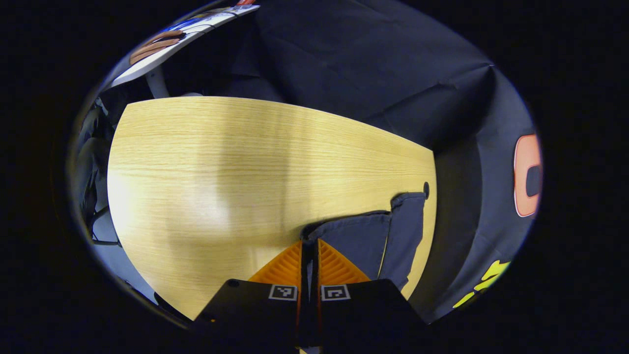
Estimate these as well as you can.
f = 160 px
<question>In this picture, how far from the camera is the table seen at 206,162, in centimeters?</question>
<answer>10.8</answer>
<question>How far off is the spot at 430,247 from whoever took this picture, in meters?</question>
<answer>0.415</answer>
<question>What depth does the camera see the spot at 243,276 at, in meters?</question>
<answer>0.115</answer>
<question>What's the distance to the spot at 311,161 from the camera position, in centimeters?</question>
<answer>16.2</answer>
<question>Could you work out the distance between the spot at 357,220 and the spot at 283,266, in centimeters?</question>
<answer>12.1</answer>
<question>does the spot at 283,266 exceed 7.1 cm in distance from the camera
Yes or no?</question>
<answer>yes</answer>
